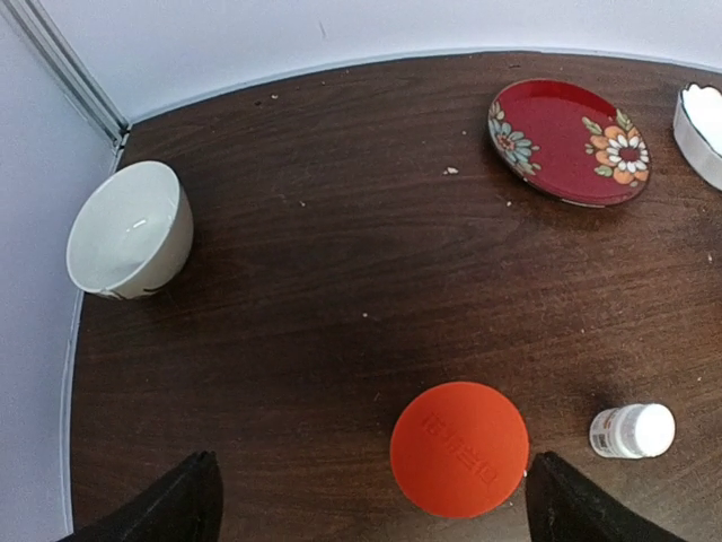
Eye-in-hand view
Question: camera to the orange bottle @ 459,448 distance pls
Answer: 125mm

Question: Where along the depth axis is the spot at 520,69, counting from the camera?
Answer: 354mm

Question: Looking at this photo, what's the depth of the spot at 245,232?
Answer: 303mm

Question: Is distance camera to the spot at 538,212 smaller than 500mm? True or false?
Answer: true

